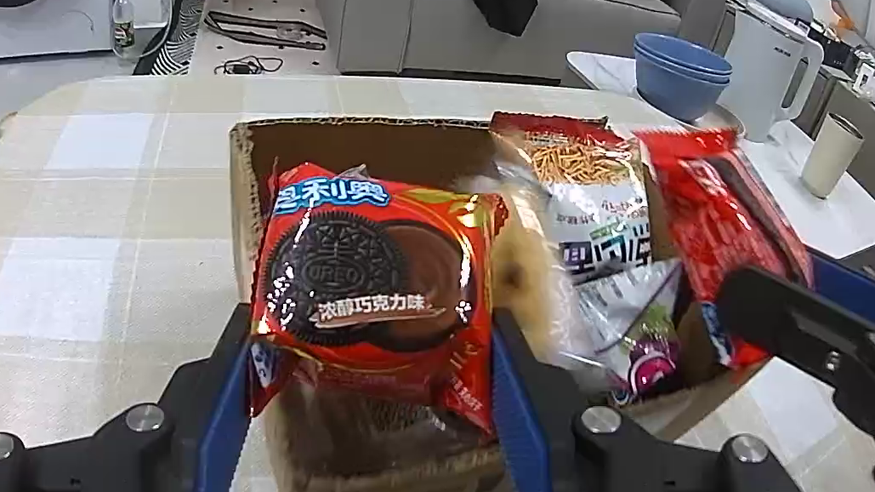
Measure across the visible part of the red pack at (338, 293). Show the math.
Real span ≈ 5.1 cm
Edges: (255, 287), (490, 305)
Apparent span = √((490 − 255)² + (305 − 287)²) = 236 px
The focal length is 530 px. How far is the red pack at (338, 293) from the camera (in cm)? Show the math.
Distance = focal length × real span / apparent span = 530 × 5.1 / 236 = 11.5 cm
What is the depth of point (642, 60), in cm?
79.2
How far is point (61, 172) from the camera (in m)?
0.365
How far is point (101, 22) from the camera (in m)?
1.597
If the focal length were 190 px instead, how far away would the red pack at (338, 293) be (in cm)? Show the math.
Distance = focal length × real span / apparent span = 190 × 5.1 / 236 = 4.1 cm
